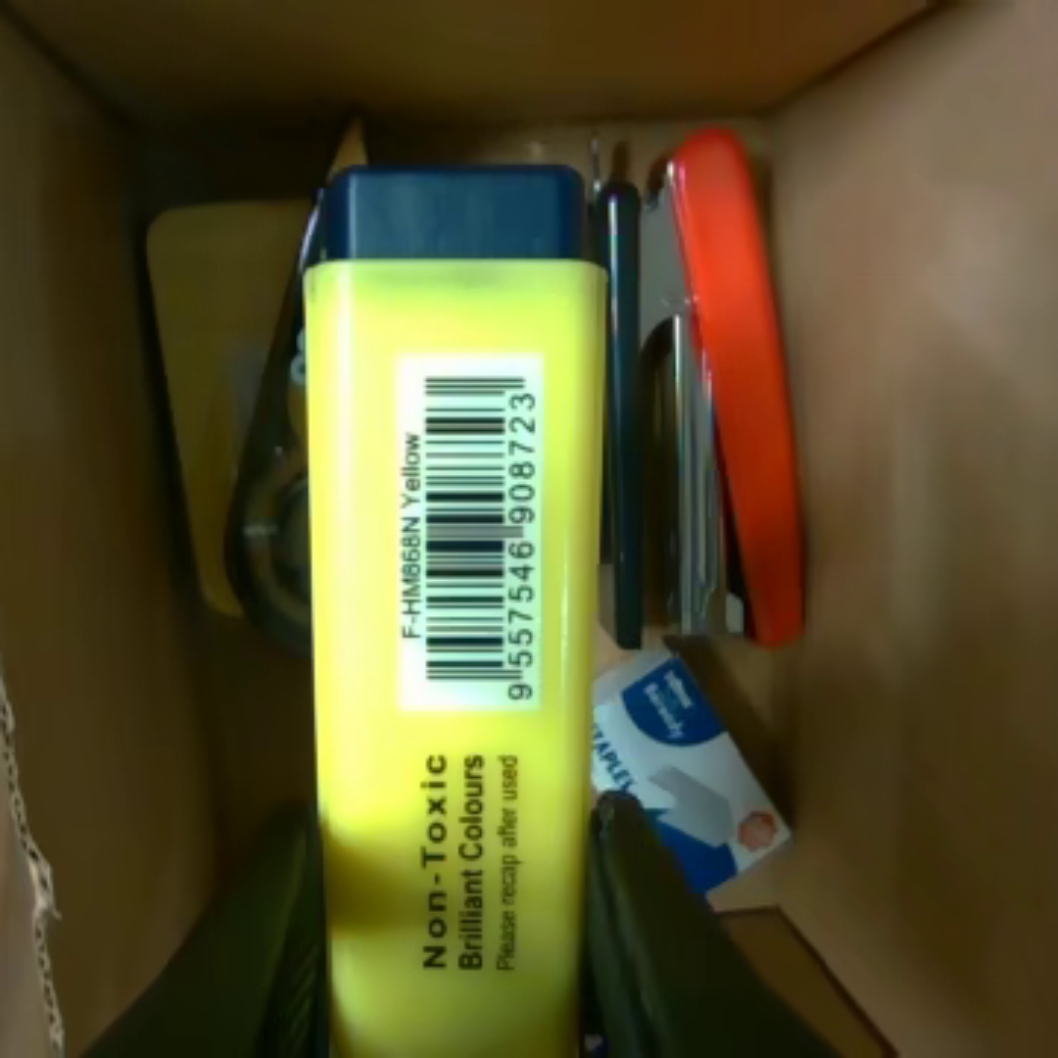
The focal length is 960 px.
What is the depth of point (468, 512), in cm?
7.5
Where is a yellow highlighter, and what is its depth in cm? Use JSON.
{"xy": [459, 283], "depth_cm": 7.3}
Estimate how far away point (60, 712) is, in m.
0.12
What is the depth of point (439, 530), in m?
0.08
